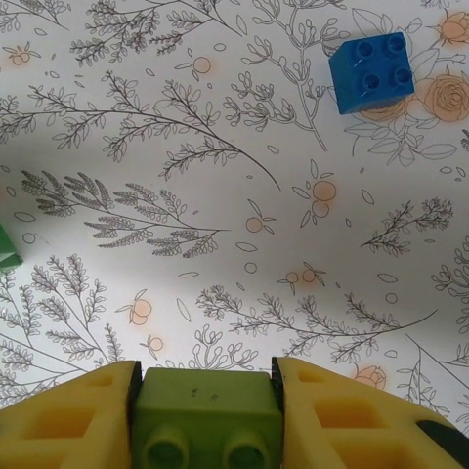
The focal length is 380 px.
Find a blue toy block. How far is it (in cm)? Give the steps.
Location: (370, 70)
Endpoints: (364, 38), (378, 106)
Apparent span = sqrt((378 - 364)^2 + (106 - 38)^2) = 69 px
Actual span ≈ 3.3 cm
Depth = focal length * actual span / apparent span = 380 * 3.3 / 69 = 18.2 cm
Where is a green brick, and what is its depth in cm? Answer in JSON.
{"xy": [199, 419], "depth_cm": 7.8}
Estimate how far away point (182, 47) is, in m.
0.203
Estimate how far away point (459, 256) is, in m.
0.209
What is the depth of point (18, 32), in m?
0.198
